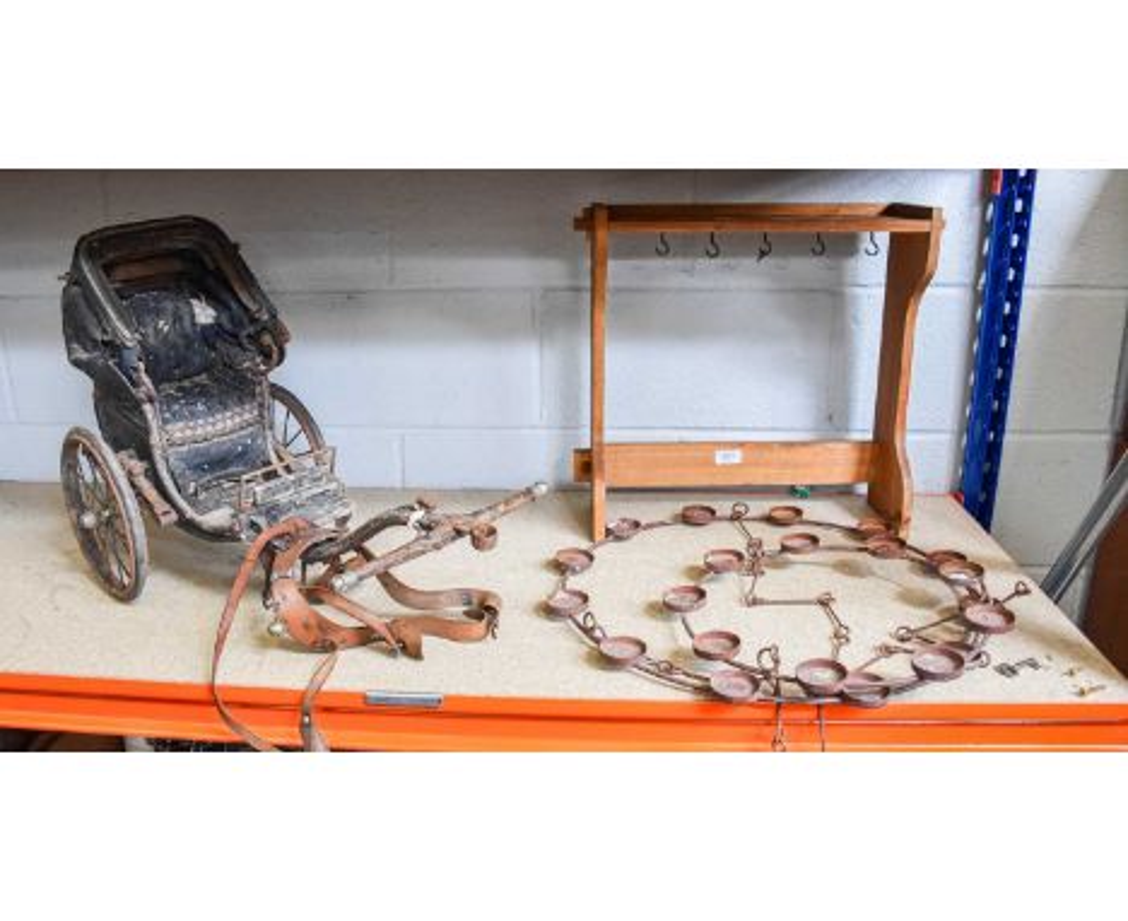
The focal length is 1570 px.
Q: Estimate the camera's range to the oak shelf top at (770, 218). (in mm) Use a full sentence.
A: The camera is separated from the oak shelf top at (770, 218) by 2102 mm.
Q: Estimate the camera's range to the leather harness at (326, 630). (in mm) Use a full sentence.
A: The camera is separated from the leather harness at (326, 630) by 1947 mm.
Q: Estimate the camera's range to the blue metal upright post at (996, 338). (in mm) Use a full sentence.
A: The camera is separated from the blue metal upright post at (996, 338) by 2404 mm.
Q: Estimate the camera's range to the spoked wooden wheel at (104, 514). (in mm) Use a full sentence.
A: The camera is separated from the spoked wooden wheel at (104, 514) by 2096 mm.
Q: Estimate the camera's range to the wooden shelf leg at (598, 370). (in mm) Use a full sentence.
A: The camera is separated from the wooden shelf leg at (598, 370) by 2188 mm.
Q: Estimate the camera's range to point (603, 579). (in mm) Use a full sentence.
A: The camera is separated from point (603, 579) by 2152 mm.
